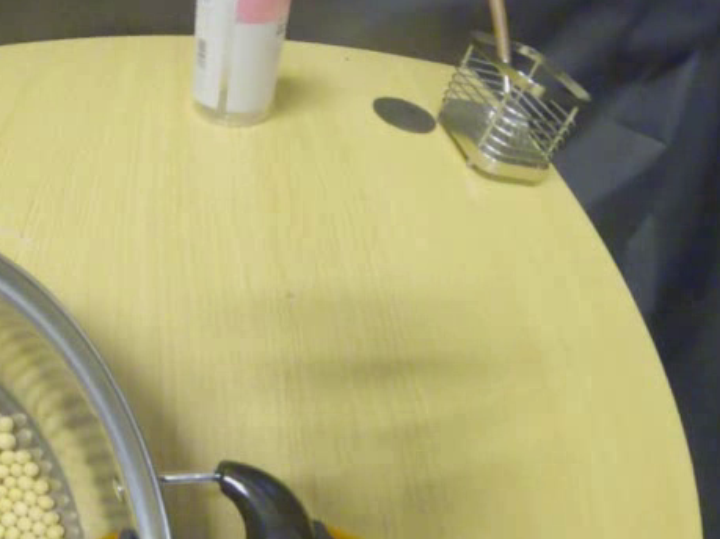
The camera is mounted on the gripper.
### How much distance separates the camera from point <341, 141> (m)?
0.385 m

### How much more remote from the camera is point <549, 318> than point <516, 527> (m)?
0.107 m

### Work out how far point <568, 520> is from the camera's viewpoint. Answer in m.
0.238 m

